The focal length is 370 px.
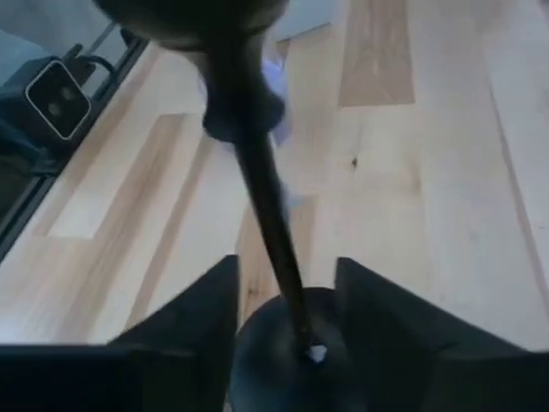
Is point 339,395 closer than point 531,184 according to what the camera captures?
Yes

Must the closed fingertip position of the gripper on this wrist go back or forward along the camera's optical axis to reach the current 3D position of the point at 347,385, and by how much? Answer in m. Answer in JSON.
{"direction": "forward", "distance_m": 0.024}

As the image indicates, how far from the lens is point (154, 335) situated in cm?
6.1

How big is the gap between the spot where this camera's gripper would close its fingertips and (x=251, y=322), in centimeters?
5.5

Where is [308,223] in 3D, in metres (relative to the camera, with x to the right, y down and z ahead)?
(0.017, 0.009, 0.193)

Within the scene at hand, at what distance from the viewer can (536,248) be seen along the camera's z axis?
165 mm

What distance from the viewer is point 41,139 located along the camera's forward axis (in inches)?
9.66

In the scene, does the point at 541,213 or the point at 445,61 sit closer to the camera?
the point at 541,213

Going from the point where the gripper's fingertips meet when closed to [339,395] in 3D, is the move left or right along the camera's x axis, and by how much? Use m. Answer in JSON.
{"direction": "right", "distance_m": 0.019}

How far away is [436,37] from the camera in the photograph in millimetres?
274

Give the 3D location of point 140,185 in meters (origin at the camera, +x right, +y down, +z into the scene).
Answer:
(-0.086, -0.013, 0.232)

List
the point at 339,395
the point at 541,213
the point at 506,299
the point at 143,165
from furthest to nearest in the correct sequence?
the point at 143,165
the point at 541,213
the point at 506,299
the point at 339,395

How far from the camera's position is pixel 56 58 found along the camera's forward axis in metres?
0.255

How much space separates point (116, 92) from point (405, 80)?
229 millimetres

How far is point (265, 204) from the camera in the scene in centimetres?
6.2

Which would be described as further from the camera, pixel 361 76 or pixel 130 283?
pixel 361 76

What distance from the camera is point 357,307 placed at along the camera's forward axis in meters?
0.087

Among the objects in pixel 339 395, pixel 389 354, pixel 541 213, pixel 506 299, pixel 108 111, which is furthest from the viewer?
pixel 108 111

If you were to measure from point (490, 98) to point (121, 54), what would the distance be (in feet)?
1.015

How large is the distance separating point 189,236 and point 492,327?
0.473 feet

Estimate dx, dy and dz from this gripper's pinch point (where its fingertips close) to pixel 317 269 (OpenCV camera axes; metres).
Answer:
(0.016, 0.010, 0.066)

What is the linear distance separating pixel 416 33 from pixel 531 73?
84 mm

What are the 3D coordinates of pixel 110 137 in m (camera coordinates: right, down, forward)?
(-0.122, -0.051, 0.270)

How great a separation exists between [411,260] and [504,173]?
0.070 meters

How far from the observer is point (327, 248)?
7.15 inches

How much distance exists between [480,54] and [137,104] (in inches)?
9.77

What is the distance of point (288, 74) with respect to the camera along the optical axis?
0.908 ft
